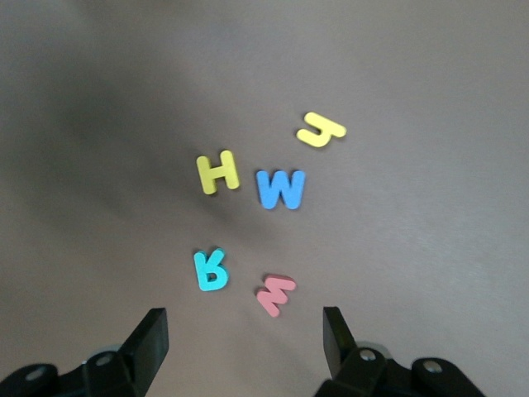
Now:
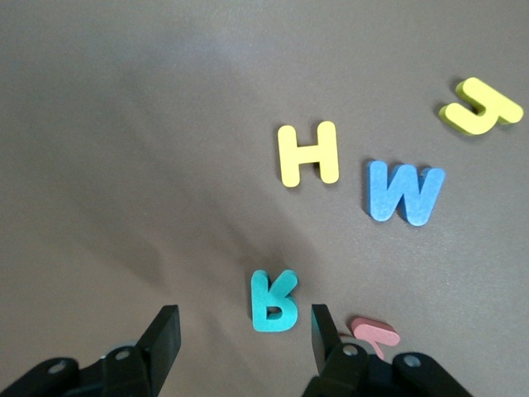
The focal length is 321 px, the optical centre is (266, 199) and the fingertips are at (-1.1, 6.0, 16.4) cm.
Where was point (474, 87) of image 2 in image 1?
[312, 118]
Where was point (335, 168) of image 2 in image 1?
[236, 179]
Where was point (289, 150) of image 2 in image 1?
[205, 171]
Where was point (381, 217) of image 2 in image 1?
[269, 206]
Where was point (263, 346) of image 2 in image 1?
[207, 302]
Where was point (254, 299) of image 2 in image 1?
[197, 269]
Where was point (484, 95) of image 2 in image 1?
[319, 122]
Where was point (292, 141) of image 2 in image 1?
[206, 165]
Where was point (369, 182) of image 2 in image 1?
[258, 185]
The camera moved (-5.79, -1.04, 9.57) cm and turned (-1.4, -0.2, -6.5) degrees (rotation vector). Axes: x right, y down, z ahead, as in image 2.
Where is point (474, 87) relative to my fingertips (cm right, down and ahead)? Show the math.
In image 1: (312, 118)
Lens distortion: small
With the camera's turn undone = (312, 118) rotated by (1.4, 0.2, 6.5) degrees = (323, 115)
Disparity in x = 323 − 474 = -151 px
Pixels from centre = 323 − 266 = 57 px
Depth = (focal length × move right − pixels from centre × move ahead) ÷ disparity = (321 × (-5.79) − 57 × 9.57) ÷ (-151) = (-1858.59 − 545.49) ÷ (-151) = -2404.08 ÷ (-151) = 15.9 cm
Right of the camera ≈ 10.4 cm
Down from the camera ≈ -5.7 cm
Offset = (right, down, depth) − fingertips = (10.4, -5.7, 15.9) − (-1.1, 6.0, 16.4) = (11.5, -11.7, -0.5) cm
Would closing now pinch that exact spot? no
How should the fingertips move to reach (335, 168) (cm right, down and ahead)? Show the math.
In image 1: (236, 179)
Lens distortion: small
With the camera's turn undone = (236, 179) rotated by (1.4, 0.2, 6.5) degrees = (240, 168)
Disparity in x = 240 − 335 = -95 px
Pixels from centre = 240 − 266 = -26 px
Depth = (focal length × move right − pixels from centre × move ahead) ÷ disparity = (321 × (-5.79) − (-26) × 9.57) ÷ (-95) = (-1858.59 − (-248.82)) ÷ (-95) = -1609.77 ÷ (-95) = 16.9 cm
Right of the camera = (x − centre x) × depth ÷ focal length = (335 − 266) × 16.9 ÷ 321 = 3.6 cm
Down from the camera = (y − centre y) × depth ÷ focal length = (168 − 199) × 16.9 ÷ 321 = -1.6 cm
Offset = (right, down, depth) − fingertips = (3.6, -1.6, 16.9) − (-1.1, 6.0, 16.4) = (4.7, -7.6, 0.5) cm
Would closing now pinch that exact spot? no
